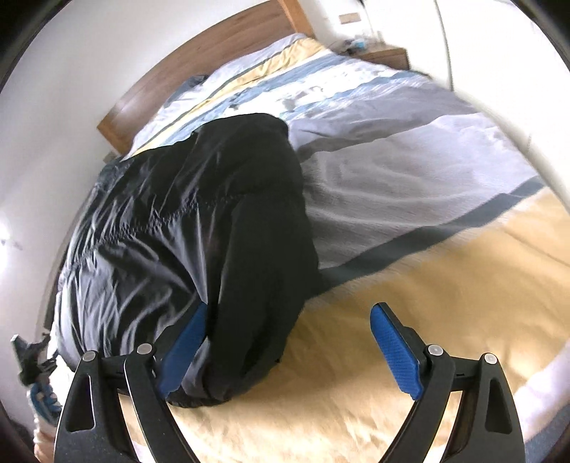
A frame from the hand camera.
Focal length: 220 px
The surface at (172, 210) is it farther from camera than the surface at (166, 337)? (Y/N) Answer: Y
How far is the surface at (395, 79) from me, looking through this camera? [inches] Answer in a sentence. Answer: The camera sees the surface at (395, 79) at a depth of 13.9 inches.
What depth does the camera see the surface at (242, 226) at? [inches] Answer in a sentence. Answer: Looking through the camera, the surface at (242, 226) is about 4.8 inches away.
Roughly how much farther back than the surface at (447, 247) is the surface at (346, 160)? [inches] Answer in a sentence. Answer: Depth-wise, the surface at (346, 160) exceeds the surface at (447, 247) by 3.9 inches.
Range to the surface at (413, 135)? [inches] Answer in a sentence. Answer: The depth of the surface at (413, 135) is 9.5 inches.
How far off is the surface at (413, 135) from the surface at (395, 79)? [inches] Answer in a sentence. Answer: A straight line from the surface at (395, 79) to the surface at (413, 135) would be 10.2 inches long.
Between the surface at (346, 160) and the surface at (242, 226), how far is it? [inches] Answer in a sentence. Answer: The real-world distance between the surface at (242, 226) and the surface at (346, 160) is approximately 7.3 inches.
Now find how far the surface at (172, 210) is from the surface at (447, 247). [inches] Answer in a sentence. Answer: The distance of the surface at (447, 247) from the surface at (172, 210) is about 8.6 inches.
